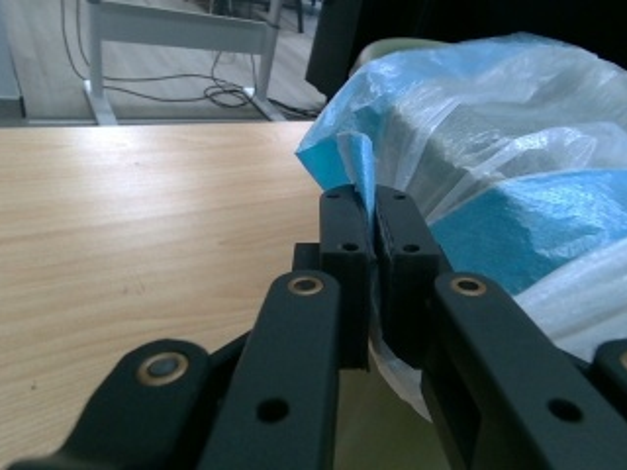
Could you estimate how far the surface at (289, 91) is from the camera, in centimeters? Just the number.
242.7
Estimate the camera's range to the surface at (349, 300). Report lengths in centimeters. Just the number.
8.3
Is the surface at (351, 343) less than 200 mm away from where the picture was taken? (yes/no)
Yes.
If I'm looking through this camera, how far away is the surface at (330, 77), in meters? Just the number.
1.998
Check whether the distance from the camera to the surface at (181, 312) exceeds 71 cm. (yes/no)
No.
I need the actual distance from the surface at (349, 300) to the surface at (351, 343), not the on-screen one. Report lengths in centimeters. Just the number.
0.9
